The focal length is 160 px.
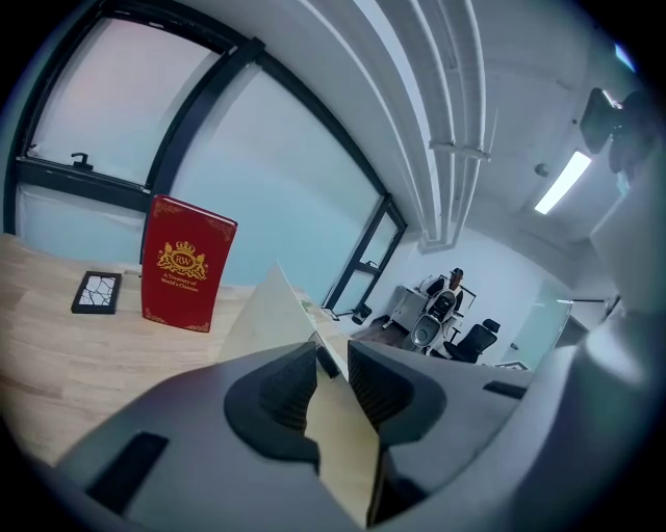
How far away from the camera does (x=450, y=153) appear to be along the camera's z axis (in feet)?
2.664

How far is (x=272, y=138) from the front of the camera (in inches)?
27.24

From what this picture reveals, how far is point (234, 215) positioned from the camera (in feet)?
2.521

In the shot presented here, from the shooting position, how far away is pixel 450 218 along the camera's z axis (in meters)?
1.772

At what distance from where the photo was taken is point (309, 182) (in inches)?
38.77

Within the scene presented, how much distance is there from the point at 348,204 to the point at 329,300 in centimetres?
108.8

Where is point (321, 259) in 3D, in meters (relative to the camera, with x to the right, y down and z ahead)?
(-0.090, -0.067, 1.435)

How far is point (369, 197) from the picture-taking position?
151.0 cm

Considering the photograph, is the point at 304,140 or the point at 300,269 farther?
the point at 300,269

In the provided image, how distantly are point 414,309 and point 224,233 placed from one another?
3170mm

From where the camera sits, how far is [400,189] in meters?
1.385

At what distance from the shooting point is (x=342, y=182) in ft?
3.865

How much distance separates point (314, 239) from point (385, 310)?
235.6 cm

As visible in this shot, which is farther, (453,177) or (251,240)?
(453,177)

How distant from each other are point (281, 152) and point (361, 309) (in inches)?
84.07

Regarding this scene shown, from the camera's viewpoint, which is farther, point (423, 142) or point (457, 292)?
point (457, 292)

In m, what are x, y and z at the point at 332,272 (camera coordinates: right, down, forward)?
(0.017, 0.067, 1.660)

